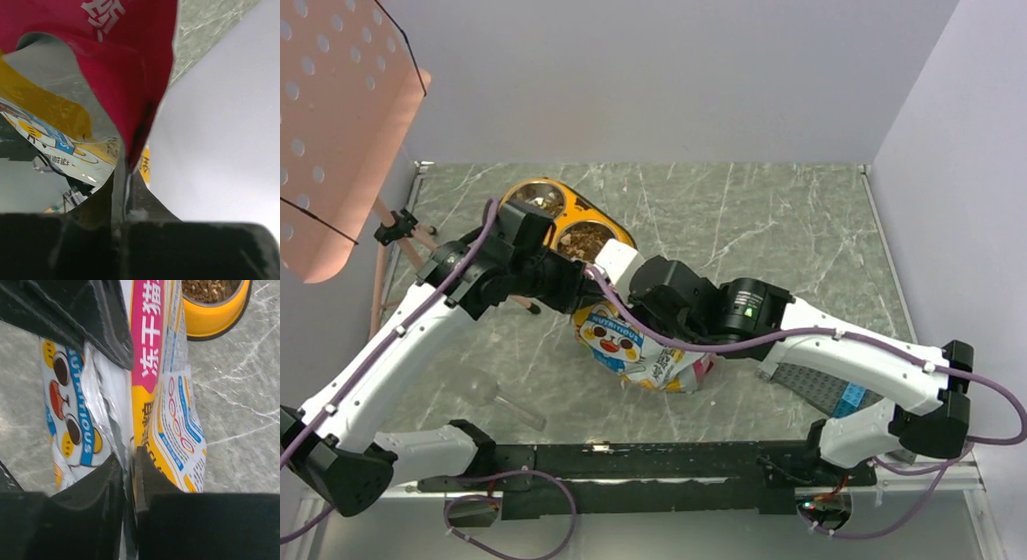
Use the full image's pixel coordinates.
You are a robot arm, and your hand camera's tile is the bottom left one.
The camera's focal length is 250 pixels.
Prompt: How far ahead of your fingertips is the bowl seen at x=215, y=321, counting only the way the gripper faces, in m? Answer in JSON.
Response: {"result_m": 0.299}

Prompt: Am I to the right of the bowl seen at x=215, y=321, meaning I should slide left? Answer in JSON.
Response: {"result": false}

